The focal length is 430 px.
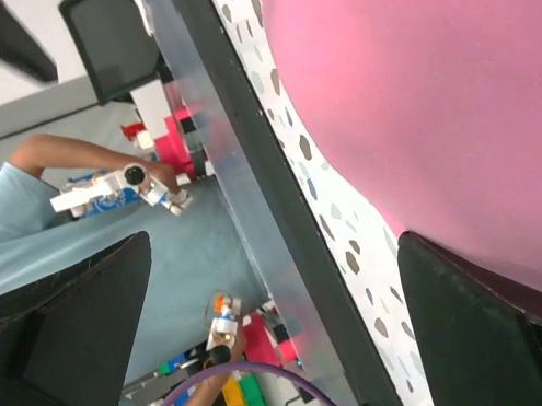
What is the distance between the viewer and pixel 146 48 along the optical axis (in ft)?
5.205

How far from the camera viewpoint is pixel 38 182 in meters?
0.930

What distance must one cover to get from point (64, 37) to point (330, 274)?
2.454 m

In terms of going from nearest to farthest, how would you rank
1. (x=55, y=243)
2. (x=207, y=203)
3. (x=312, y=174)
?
(x=312, y=174)
(x=55, y=243)
(x=207, y=203)

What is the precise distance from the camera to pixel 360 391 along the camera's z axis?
359 mm

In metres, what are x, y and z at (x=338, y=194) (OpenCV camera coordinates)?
(0.035, -0.005, 0.220)

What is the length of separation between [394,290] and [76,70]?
2.534 meters

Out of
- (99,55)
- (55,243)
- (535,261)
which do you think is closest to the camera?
(535,261)

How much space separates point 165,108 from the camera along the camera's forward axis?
2333 mm

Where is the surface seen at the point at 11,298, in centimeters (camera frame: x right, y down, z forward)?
(-5.5, 2.0, 9.2)

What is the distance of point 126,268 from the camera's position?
0.127 m

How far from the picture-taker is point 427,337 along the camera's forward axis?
0.124m

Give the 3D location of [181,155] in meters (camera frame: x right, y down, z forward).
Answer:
(-0.225, -0.119, 1.083)

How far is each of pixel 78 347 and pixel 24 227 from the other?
3.145ft

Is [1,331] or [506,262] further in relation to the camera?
[506,262]

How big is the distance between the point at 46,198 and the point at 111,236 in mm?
162

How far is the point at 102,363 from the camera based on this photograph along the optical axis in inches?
4.37

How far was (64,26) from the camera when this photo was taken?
2.248 meters

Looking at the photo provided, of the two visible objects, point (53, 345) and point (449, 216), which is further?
point (449, 216)

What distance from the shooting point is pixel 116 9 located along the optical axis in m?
1.575

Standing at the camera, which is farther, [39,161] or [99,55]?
[99,55]
